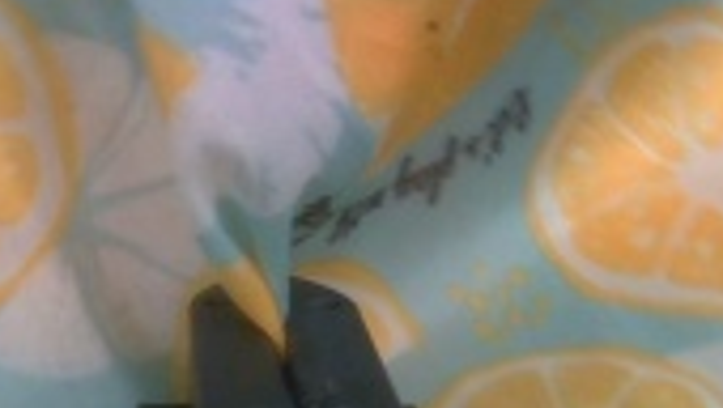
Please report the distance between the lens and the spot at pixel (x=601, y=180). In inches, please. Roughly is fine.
5 inches
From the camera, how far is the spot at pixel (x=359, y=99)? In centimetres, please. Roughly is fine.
12 centimetres
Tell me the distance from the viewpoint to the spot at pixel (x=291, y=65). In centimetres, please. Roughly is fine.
12 centimetres
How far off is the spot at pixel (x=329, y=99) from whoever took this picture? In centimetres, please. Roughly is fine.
12 centimetres
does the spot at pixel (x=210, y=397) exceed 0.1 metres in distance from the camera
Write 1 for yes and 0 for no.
0
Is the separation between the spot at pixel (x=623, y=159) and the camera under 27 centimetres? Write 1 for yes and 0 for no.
1
